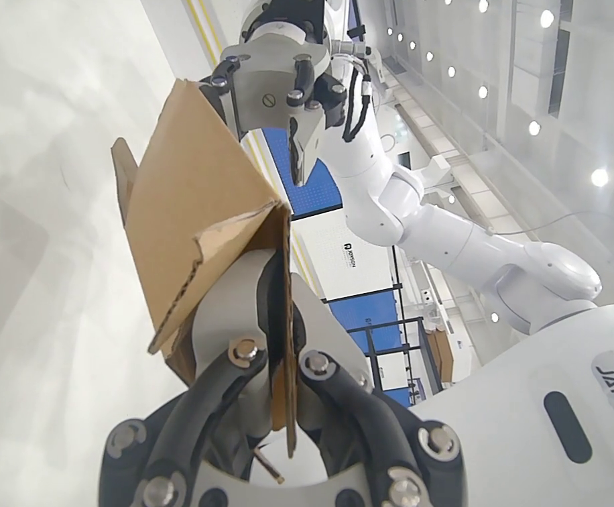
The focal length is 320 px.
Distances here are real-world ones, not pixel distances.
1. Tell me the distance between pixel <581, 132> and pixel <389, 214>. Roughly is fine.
5.09 m
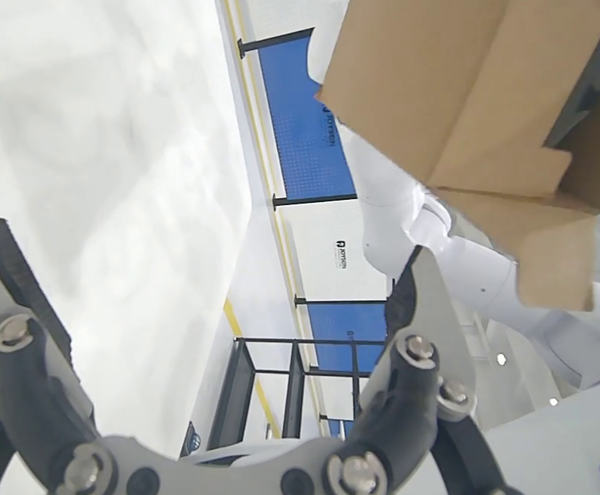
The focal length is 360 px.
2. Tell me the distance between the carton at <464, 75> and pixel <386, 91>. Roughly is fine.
0.05 m
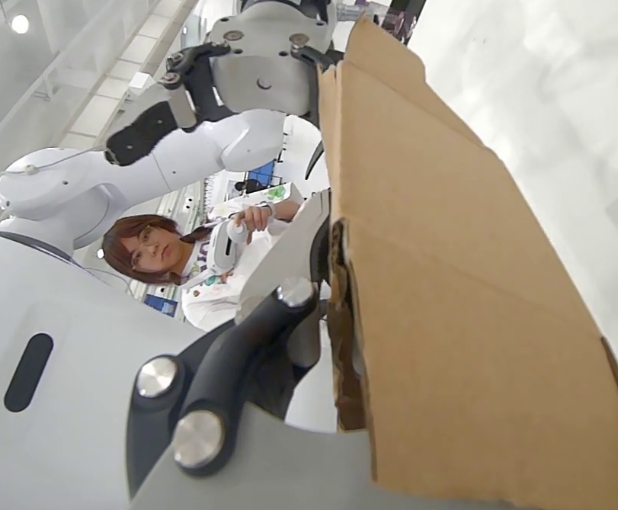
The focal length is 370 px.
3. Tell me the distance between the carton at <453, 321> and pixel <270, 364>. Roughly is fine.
0.04 m
